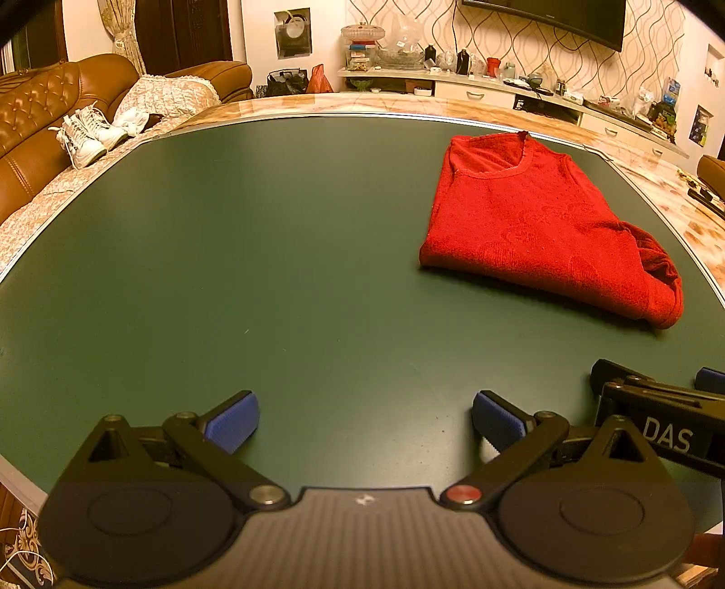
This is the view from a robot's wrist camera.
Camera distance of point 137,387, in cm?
15 cm
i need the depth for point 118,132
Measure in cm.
83 cm
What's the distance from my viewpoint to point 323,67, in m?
1.71 m
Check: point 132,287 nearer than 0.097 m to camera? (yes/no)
No
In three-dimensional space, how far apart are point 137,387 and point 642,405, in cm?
25 cm
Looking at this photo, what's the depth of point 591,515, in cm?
4 cm
